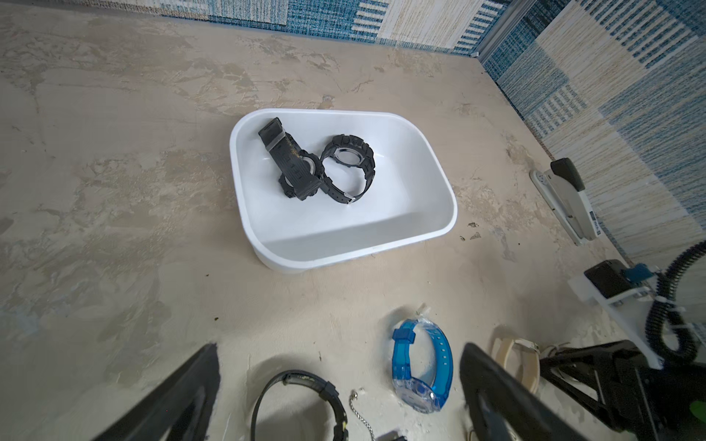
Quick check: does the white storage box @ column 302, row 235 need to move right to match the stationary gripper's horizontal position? Yes
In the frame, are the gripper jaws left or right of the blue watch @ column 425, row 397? left
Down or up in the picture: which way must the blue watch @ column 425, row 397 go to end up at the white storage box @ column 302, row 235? up
